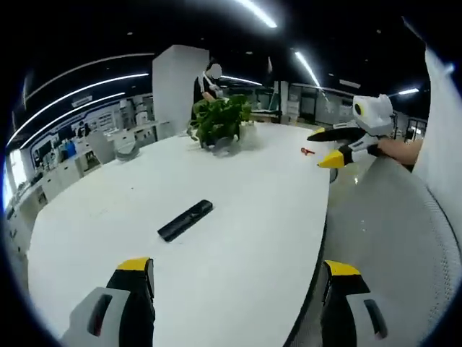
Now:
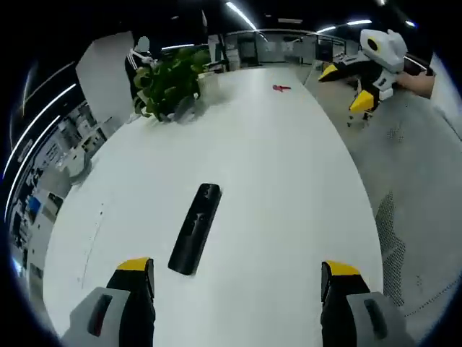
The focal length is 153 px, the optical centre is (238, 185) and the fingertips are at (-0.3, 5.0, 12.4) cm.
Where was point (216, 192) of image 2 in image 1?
[209, 207]
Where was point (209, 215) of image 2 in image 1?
[197, 217]
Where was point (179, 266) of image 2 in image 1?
[165, 234]
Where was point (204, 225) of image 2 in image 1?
[191, 221]
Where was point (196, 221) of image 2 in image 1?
[188, 216]
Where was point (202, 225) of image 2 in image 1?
[190, 220]
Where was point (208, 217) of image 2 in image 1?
[195, 218]
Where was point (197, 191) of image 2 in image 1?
[198, 202]
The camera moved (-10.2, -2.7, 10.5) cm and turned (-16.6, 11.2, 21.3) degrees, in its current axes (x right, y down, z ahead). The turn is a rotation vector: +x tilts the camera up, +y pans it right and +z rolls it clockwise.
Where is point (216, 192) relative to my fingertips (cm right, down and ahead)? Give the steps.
Match in image 1: (209, 207)
Lens distortion: small
Corrected for the turn = (209, 207) rotated by (16.6, -11.2, -21.3) degrees = (180, 178)
Parallax in x = 180 - 216 = -36 px
Pixels from centre = 180 - 238 = -58 px
Depth = (focal length · move right - pixels from centre · move ahead) / parallax = (153 · (-10.2) - (-58) · 10.5) / (-36) = (-1560.6 - (-609)) / (-36) = -951.6 / (-36) = 26.4 cm
Right of the camera = (x - centre x) · depth / focal length = (216 - 238) · 26.4 / 153 = -3.8 cm
Down from the camera = (y - centre y) · depth / focal length = (192 - 185) · 26.4 / 153 = 1.2 cm
Offset = (right, down, depth) - fingertips = (-3.8, 1.2, 26.4) - (-0.3, 5.0, 12.4) = (-3.5, -3.8, 14.0) cm
Between the fingers? no
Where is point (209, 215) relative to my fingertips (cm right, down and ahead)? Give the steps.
Match in image 1: (197, 217)
Lens distortion: small
Corrected for the turn = (197, 217) rotated by (16.6, -11.2, -21.3) degrees = (172, 192)
Parallax in x = 172 - 209 = -37 px
Pixels from centre = 172 - 238 = -66 px
Depth = (focal length · move right - pixels from centre · move ahead) / parallax = (153 · (-10.2) - (-66) · 10.5) / (-37) = (-1560.6 - (-693)) / (-37) = -867.6 / (-37) = 23.4 cm
Right of the camera ≈ -4.6 cm
Down from the camera ≈ 4.7 cm
Offset = (right, down, depth) - fingertips = (-4.6, 4.7, 23.4) - (-0.3, 5.0, 12.4) = (-4.3, -0.3, 11.0) cm
Between the fingers? no
